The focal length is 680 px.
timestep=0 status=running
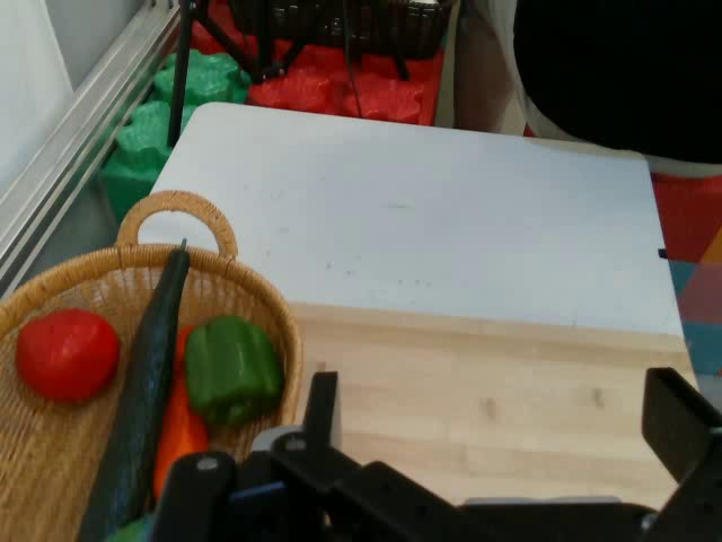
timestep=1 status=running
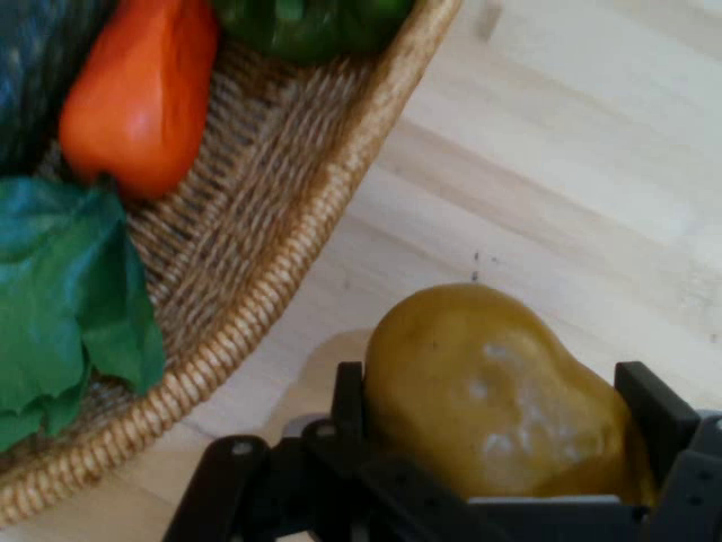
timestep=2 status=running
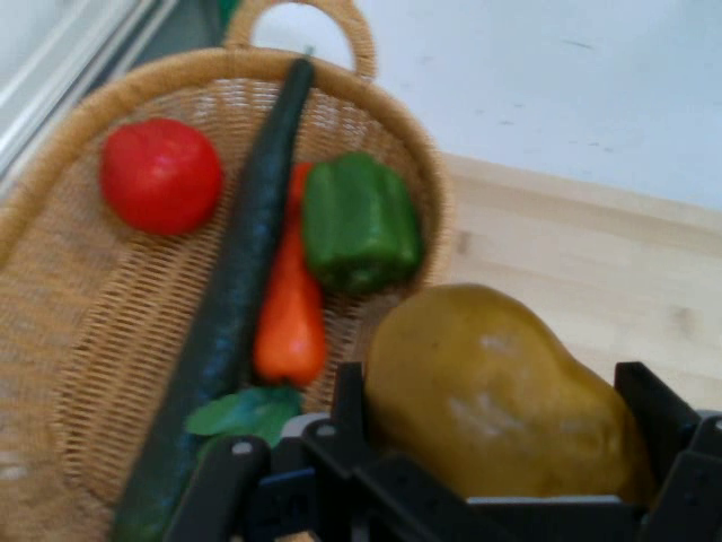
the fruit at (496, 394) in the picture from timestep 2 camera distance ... 15.1 centimetres.
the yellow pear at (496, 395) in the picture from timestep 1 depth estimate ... 15.4 centimetres.
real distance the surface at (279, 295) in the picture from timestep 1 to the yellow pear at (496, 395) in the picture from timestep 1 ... 5.8 centimetres.
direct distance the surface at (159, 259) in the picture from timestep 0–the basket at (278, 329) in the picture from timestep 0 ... 12.6 centimetres.
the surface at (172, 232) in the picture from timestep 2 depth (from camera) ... 45.4 centimetres.
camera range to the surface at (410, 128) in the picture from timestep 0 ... 87.5 centimetres.
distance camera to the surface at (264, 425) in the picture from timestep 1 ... 23.4 centimetres.
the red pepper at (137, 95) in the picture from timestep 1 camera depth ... 21.0 centimetres.
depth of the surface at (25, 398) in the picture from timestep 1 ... 19.9 centimetres.
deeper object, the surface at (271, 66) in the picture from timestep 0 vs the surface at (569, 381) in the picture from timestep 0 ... The surface at (271, 66) in the picture from timestep 0.
